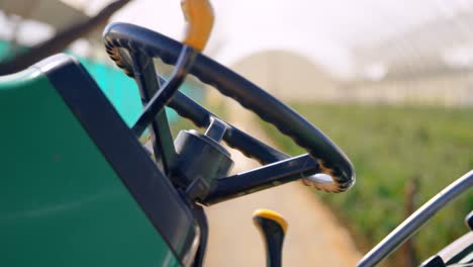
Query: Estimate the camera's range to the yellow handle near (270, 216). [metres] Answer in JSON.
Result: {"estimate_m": 1.53}
